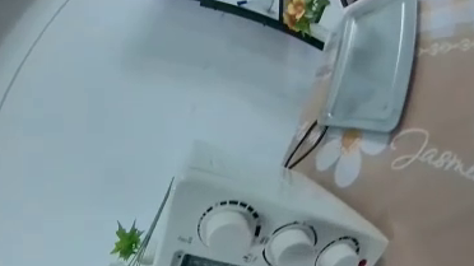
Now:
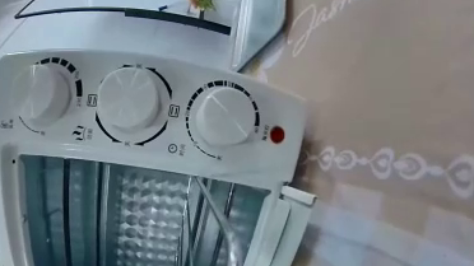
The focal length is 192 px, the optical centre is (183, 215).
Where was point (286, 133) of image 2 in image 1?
[367, 262]
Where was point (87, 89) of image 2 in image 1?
[262, 233]
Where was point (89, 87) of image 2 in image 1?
[265, 232]
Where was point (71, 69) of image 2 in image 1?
[255, 216]
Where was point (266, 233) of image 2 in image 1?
out of view
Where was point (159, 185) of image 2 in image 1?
hidden
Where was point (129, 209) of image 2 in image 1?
hidden
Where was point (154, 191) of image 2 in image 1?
hidden
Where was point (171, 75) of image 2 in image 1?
[320, 232]
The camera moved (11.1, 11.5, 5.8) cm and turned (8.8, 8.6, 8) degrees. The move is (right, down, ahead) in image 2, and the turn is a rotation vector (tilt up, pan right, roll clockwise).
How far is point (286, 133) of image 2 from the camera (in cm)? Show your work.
Same point in image 1: (367, 262)
Lens distortion: too large to triangulate
Depth ≈ 12.9 cm
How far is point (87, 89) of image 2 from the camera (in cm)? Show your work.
Same point in image 1: (262, 233)
Lens distortion: too large to triangulate
Depth ≈ 10.6 cm
